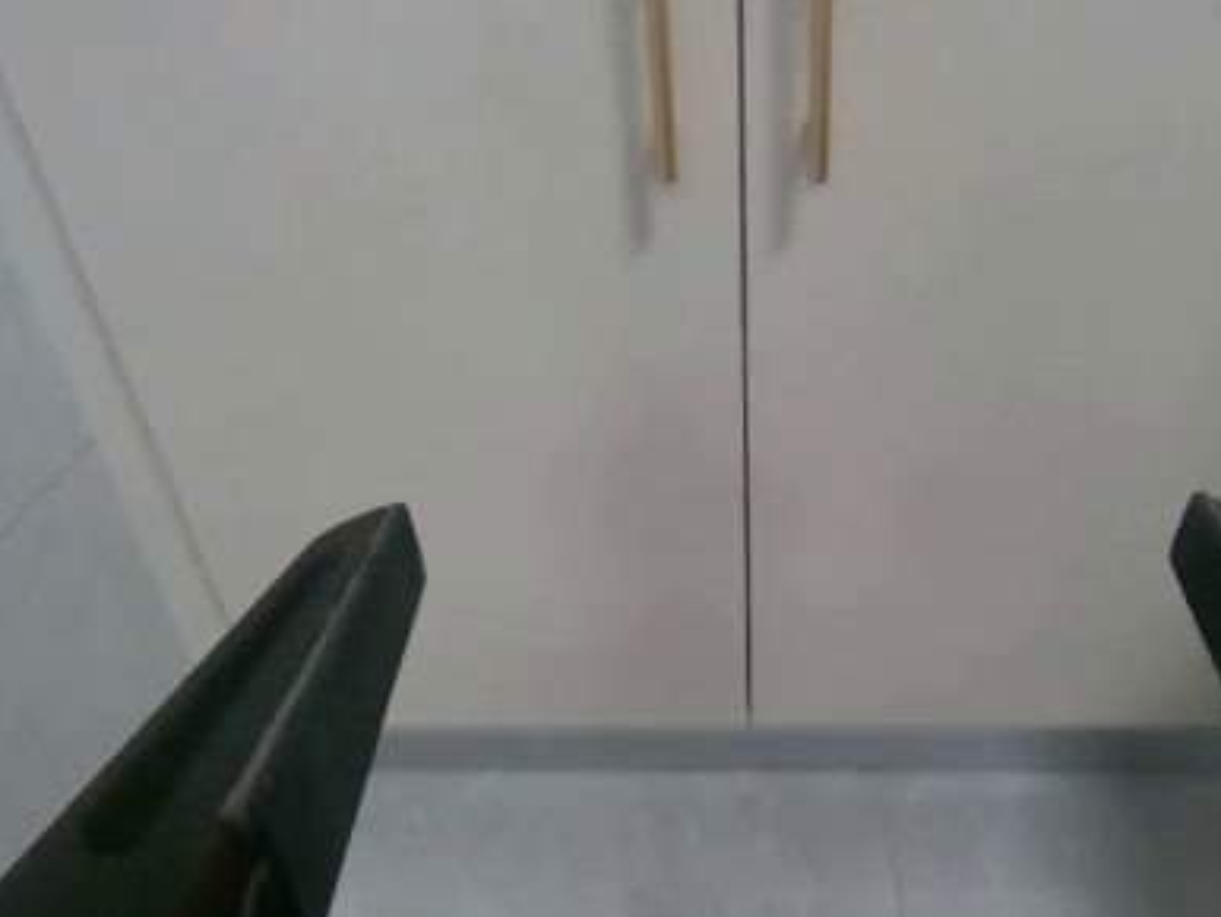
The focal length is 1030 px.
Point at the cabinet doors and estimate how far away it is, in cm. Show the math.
Pixel: (732, 314)
Edges: (121, 362), (741, 362)
Size in the image = 741 - 121 = 620 px
True size ~ 39.6 cm
Depth = focal length * true size / size in the image = 1030 * 39.6 / 620 = 65.8 cm
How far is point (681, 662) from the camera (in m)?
0.815
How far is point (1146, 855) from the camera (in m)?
0.880
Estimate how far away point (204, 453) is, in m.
0.695
